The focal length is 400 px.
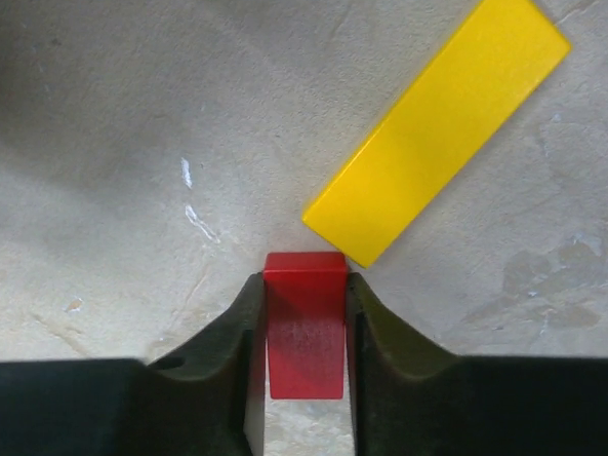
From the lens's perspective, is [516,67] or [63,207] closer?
[516,67]

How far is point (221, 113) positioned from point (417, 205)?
0.230 feet

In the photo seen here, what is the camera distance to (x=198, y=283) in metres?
0.15

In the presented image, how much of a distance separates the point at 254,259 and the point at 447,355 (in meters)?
0.09

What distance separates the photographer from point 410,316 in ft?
0.52

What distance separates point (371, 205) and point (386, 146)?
0.064ft

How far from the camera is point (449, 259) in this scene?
0.15 meters

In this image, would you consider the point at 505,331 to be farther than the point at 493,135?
Yes

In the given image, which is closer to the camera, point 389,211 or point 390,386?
point 390,386

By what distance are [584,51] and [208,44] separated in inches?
4.52

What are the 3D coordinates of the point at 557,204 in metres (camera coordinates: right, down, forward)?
(0.090, -0.008, 0.140)

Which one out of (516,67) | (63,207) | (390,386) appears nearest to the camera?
(390,386)

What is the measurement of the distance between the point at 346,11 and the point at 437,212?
71 mm

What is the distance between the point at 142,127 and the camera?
132 mm

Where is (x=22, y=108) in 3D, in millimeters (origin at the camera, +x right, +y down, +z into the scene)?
(-91, -38, 130)

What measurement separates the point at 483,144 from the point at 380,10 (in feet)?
0.17

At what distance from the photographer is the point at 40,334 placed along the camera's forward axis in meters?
0.16

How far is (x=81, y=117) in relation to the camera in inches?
5.15

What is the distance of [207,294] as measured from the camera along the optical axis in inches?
6.08

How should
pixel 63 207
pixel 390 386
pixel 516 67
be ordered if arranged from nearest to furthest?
pixel 390 386
pixel 516 67
pixel 63 207

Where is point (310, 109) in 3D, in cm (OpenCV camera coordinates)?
(0.2, -3.8, 12.9)

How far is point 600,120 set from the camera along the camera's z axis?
0.424 feet

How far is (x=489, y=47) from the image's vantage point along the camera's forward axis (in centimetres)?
11.5
